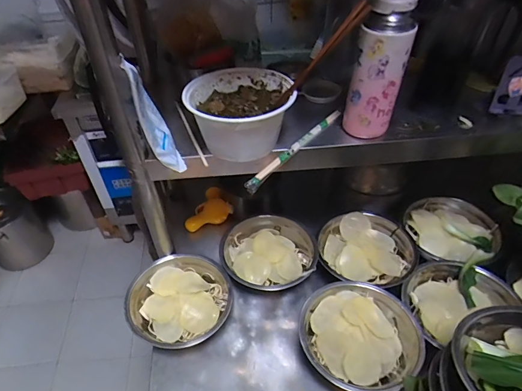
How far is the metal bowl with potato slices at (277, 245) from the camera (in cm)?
74.9
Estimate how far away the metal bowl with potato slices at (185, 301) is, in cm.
68.3
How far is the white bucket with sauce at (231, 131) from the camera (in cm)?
54.6
